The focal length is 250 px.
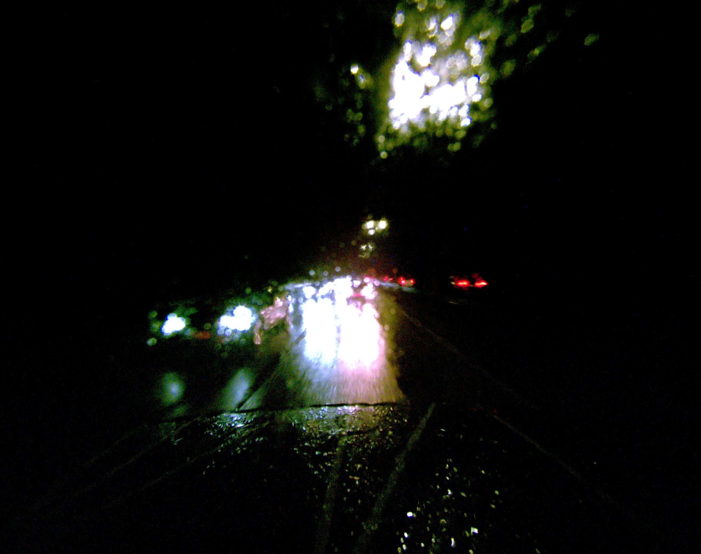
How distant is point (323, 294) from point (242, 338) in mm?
15018

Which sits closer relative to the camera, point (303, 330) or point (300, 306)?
point (303, 330)

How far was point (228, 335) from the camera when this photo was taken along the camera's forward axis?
5233 millimetres

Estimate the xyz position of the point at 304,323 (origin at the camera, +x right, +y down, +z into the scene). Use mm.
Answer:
(-1810, 1653, 9407)

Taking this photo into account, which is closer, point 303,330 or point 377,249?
point 303,330

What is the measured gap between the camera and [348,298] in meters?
15.5

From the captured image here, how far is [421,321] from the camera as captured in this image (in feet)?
28.6

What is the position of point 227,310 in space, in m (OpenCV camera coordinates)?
(-3.04, 0.75, 6.04)

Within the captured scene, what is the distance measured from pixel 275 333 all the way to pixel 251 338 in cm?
217

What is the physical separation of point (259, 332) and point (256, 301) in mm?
977

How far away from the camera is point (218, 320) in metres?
5.20

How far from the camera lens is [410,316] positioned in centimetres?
981

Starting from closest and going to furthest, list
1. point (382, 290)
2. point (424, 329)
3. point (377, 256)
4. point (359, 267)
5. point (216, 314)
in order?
point (216, 314)
point (424, 329)
point (359, 267)
point (382, 290)
point (377, 256)

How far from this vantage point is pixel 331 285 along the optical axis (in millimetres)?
21717

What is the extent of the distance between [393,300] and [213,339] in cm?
1252

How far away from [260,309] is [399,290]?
1427 centimetres

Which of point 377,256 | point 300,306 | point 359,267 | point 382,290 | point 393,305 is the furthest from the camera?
point 377,256

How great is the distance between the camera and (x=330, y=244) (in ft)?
209

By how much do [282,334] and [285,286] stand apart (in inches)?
1700

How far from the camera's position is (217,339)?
5.00m

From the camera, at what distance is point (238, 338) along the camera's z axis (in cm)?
515

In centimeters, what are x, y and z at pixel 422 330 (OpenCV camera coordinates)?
(211, 151, 736)

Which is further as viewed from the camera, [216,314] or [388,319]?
[388,319]
